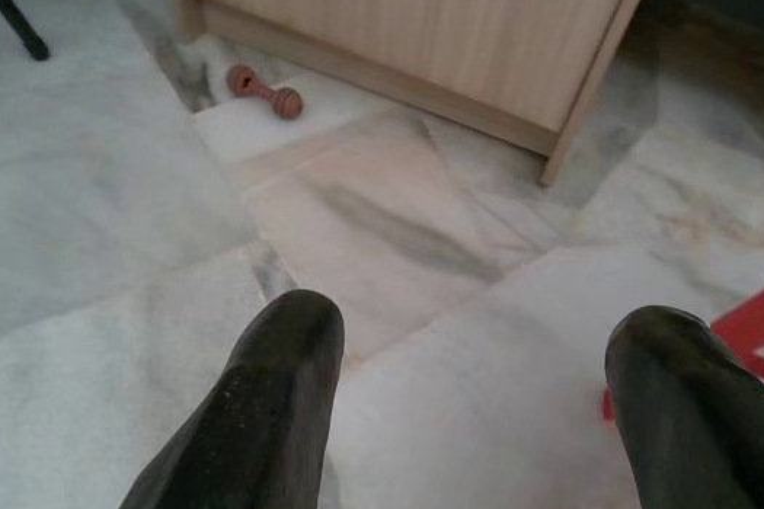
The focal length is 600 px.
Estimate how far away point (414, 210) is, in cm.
75.4
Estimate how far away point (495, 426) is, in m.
0.608
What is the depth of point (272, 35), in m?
0.817
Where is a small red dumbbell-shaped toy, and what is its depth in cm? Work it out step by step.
Pixel: (287, 103)
Opposite edges: (227, 73), (301, 110)
Span in pixels = √((301 − 227)² + (110 − 73)²) = 83 px
Actual span ≈ 11.4 cm
Depth = focal length × actual span ÷ span in pixels = 600 × 11.4 ÷ 83 = 82.4 cm
